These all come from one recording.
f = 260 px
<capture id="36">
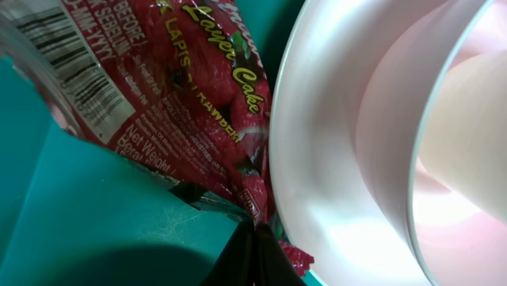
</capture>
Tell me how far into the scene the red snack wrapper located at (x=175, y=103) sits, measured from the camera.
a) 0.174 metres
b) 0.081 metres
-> b) 0.081 metres
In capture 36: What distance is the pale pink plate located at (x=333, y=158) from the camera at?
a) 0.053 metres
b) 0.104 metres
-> b) 0.104 metres
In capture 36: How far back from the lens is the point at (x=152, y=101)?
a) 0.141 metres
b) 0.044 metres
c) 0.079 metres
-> c) 0.079 metres
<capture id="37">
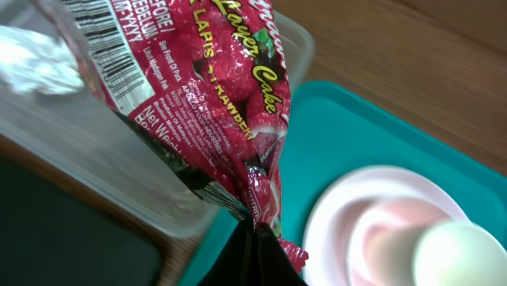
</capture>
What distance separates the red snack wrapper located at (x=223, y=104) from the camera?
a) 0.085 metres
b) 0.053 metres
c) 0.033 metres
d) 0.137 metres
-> a) 0.085 metres
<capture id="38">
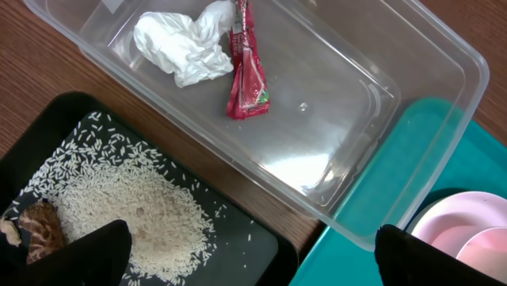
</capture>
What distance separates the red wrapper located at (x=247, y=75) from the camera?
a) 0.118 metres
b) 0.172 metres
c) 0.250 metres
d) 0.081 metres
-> c) 0.250 metres
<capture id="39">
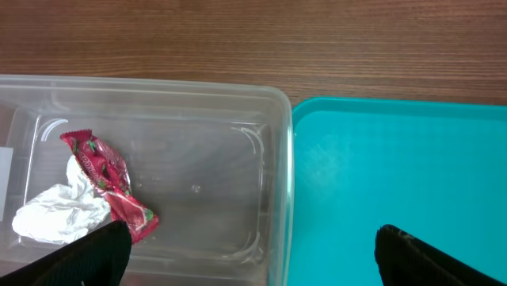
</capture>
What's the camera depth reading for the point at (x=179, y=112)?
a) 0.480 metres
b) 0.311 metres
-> b) 0.311 metres
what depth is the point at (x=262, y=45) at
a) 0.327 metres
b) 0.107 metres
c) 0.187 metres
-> a) 0.327 metres
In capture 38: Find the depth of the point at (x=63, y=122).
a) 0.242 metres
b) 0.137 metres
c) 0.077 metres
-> a) 0.242 metres
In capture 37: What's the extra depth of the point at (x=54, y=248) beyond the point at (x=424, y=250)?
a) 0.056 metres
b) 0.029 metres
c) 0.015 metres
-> a) 0.056 metres
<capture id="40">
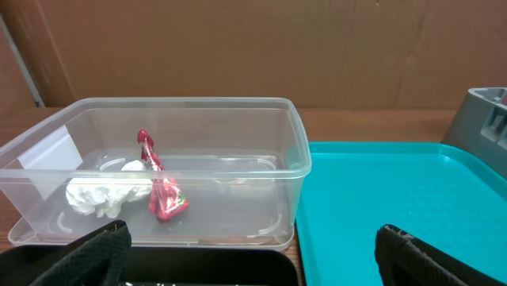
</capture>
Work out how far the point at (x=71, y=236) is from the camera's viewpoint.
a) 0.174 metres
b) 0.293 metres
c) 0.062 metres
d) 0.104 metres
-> b) 0.293 metres
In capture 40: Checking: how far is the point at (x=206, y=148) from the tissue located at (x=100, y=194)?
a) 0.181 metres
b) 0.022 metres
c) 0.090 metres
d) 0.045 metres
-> a) 0.181 metres
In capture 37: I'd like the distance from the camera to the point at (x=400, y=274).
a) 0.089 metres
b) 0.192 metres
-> b) 0.192 metres
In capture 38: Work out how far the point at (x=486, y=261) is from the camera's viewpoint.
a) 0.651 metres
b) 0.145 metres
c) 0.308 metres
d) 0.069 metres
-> c) 0.308 metres
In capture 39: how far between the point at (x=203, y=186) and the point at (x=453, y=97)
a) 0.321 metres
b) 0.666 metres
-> a) 0.321 metres
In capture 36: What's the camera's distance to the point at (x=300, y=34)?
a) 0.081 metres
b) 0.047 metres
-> a) 0.081 metres
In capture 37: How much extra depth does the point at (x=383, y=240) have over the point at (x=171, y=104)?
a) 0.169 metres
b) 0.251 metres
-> a) 0.169 metres
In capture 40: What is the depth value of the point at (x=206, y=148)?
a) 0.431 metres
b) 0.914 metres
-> a) 0.431 metres
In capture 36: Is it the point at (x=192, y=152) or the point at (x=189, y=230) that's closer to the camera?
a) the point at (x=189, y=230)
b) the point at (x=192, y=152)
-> b) the point at (x=192, y=152)
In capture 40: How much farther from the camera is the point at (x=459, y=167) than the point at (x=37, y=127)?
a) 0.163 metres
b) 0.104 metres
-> b) 0.104 metres
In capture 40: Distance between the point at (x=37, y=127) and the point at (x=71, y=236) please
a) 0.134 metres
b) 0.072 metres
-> a) 0.134 metres
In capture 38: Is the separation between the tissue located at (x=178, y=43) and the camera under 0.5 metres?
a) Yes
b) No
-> a) Yes
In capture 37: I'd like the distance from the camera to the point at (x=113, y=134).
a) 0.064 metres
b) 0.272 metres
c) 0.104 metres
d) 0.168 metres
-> b) 0.272 metres
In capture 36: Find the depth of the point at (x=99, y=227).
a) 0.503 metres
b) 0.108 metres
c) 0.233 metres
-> b) 0.108 metres
